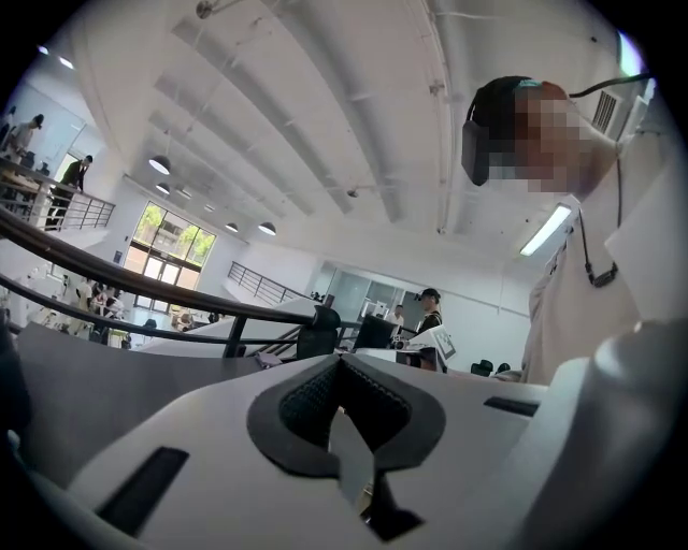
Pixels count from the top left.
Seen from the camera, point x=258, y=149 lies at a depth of 3.05 m.
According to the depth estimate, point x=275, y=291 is 5.05 m from the camera.
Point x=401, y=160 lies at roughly 2.28 m from the camera.
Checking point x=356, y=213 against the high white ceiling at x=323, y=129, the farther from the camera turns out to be point x=356, y=213.
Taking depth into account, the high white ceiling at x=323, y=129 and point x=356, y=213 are 2.39 m apart.
